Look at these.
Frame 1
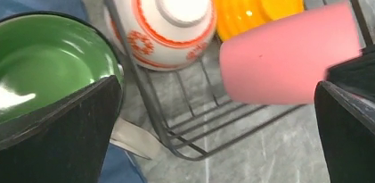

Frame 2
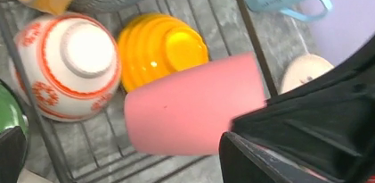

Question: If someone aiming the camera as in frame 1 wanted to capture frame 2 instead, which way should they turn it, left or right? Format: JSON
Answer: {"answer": "right"}

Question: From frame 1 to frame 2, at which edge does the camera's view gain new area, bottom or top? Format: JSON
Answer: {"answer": "top"}

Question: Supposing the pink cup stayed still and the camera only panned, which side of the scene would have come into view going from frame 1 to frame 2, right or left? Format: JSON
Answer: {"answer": "right"}

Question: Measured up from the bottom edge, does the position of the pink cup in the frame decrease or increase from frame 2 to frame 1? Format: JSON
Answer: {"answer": "increase"}

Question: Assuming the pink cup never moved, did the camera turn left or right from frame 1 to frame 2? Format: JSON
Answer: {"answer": "right"}

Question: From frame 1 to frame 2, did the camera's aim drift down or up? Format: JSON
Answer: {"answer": "up"}

